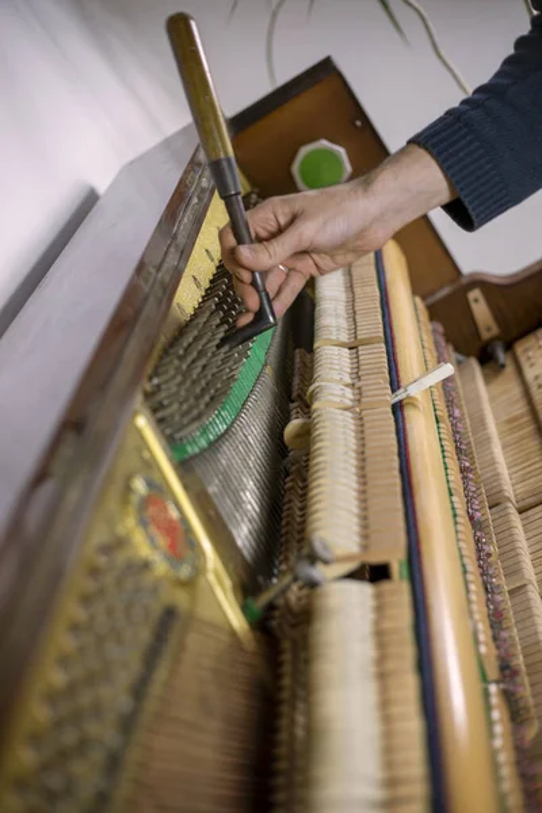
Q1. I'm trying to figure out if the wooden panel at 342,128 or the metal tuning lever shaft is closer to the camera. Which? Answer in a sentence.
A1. In this photo, of the wooden panel at 342,128 and the metal tuning lever shaft, the one closer to the camera is the metal tuning lever shaft.

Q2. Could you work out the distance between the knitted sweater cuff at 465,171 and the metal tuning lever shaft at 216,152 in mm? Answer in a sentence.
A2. The estimated distance from the metal tuning lever shaft at 216,152 to the knitted sweater cuff at 465,171 is 264 mm.

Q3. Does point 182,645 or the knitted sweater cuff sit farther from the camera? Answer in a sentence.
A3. Between point 182,645 and the knitted sweater cuff, the object deeper in the scene is the knitted sweater cuff.

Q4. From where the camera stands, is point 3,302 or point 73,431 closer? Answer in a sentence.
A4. The nearer to the camera, of point 3,302 and point 73,431, is point 73,431.

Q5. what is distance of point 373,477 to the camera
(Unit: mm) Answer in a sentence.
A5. In this image, the depth of point 373,477 is roughly 667 mm.

